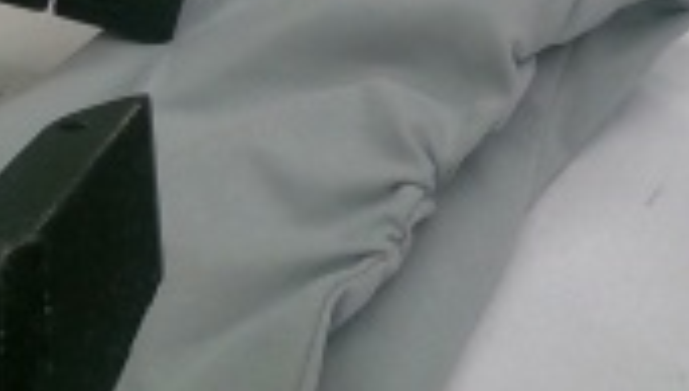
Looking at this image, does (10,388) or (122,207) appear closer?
(10,388)

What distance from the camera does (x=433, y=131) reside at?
0.231m

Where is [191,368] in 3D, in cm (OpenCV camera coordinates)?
(-3.6, 4.1, 21.5)

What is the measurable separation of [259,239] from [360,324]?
34 millimetres

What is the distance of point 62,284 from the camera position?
76 mm

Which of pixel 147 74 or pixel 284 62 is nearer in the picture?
pixel 284 62

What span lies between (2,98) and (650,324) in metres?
0.251

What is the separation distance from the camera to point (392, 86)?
0.247 m

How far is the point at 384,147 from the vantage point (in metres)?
0.232

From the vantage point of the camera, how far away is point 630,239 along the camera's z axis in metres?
0.217

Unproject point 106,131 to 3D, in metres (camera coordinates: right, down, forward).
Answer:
(-0.024, -0.007, 0.089)

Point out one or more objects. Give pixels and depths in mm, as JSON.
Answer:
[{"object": "cloth", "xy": [376, 122], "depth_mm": 239}]

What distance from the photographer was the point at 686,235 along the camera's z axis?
214 mm

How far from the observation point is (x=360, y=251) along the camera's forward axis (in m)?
0.213

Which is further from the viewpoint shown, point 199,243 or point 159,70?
point 159,70

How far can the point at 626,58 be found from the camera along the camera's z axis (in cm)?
24.9

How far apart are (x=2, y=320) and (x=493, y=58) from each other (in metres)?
0.190

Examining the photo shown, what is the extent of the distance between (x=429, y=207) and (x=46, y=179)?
152mm
